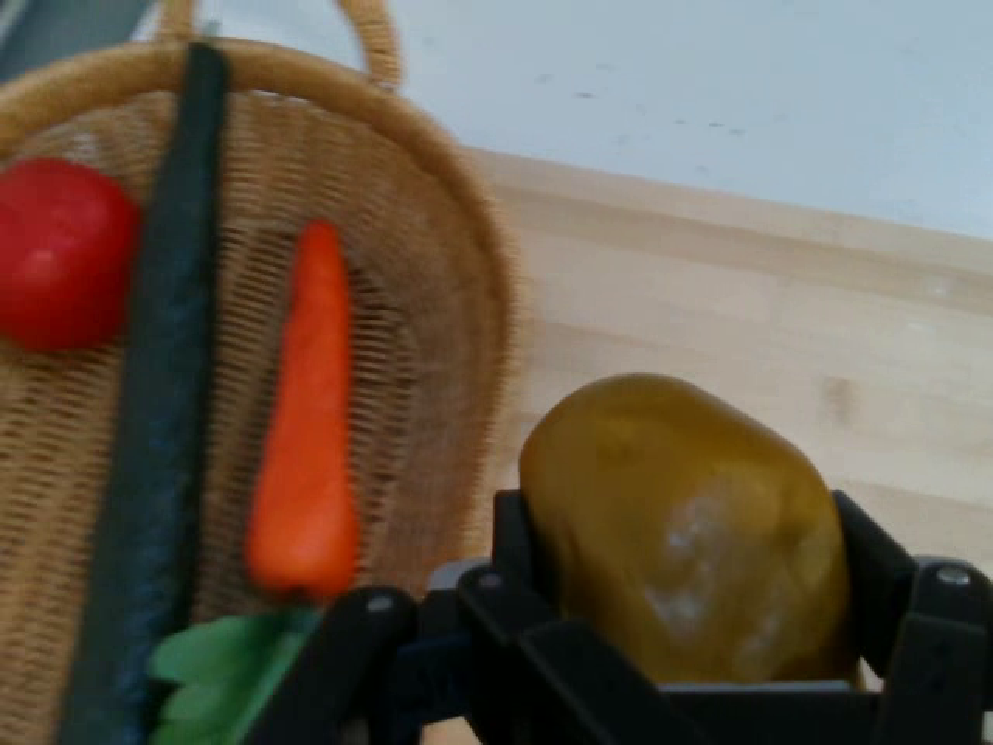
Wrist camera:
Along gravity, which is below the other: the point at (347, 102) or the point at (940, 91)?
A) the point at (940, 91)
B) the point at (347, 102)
A
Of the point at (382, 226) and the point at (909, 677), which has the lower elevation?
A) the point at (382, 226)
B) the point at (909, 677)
A
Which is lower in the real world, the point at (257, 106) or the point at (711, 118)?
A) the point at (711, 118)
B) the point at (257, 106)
A
